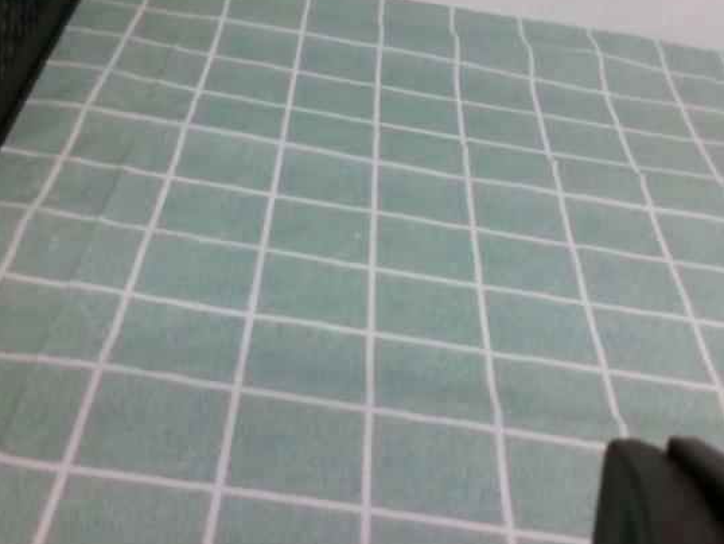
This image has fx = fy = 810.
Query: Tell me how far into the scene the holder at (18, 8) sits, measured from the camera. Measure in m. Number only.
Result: 0.352
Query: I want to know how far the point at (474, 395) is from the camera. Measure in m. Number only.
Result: 0.311
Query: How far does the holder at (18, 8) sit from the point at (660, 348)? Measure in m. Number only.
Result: 0.313
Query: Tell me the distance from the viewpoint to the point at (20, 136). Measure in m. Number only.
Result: 0.359
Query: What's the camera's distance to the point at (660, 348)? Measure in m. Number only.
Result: 0.352
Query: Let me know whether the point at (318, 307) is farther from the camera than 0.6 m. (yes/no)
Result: No.
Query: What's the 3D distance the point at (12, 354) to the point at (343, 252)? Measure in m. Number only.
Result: 0.141
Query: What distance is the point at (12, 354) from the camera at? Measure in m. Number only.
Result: 0.273
